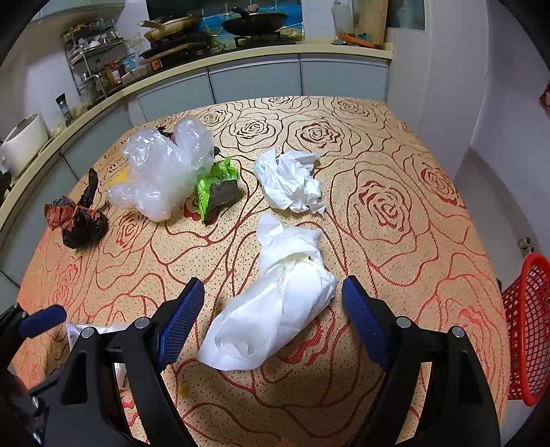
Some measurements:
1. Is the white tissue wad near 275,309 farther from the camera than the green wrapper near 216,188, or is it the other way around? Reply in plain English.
The green wrapper, I'd say.
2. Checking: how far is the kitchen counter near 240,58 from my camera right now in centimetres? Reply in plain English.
About 61.2cm.
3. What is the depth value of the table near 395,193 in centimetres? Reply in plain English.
Roughly 18.0cm from the viewpoint.
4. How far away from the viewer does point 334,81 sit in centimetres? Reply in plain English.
Approximately 67.7cm.
